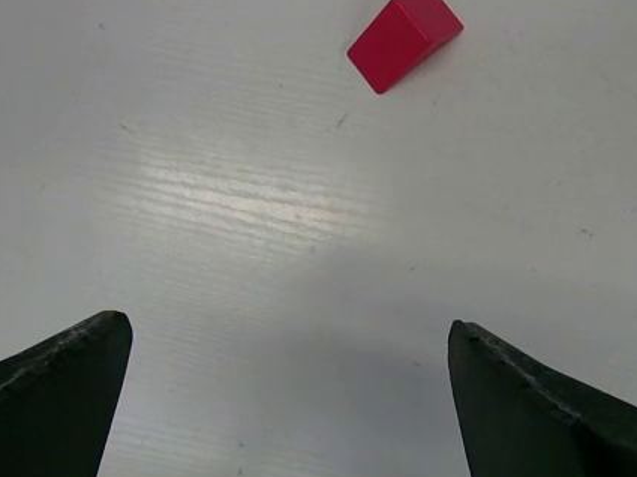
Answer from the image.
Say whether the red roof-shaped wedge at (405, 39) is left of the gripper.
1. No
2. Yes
1.
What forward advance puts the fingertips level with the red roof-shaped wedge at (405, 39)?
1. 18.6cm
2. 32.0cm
1.
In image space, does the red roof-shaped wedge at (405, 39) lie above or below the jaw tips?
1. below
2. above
2.
